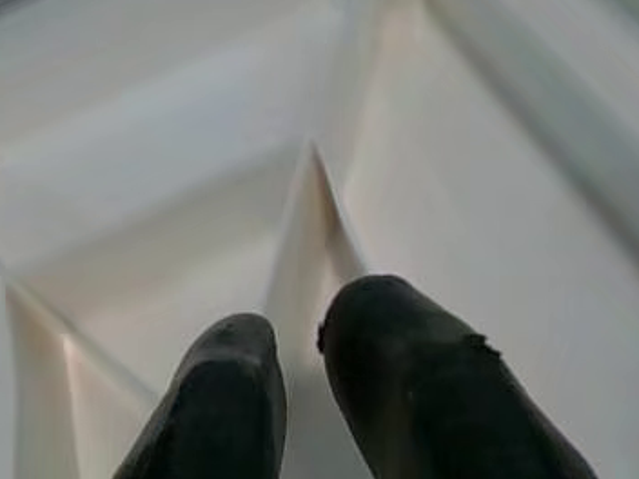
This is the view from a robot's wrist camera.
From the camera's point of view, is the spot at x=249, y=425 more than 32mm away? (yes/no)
yes
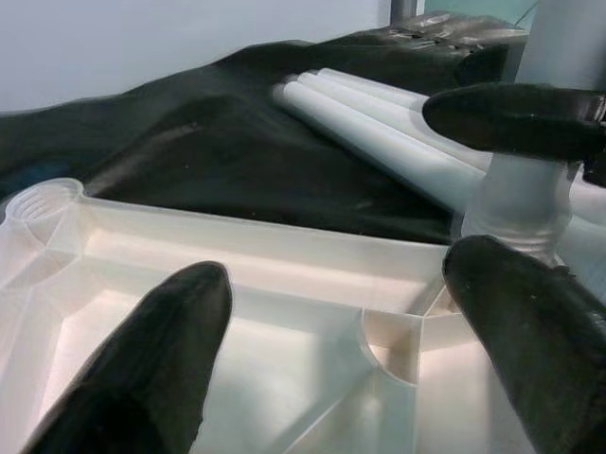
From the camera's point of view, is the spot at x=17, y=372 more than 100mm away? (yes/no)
yes
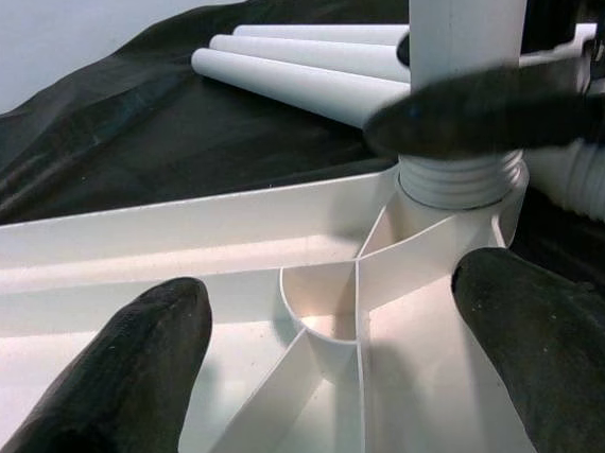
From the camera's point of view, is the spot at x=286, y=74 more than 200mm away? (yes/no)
yes
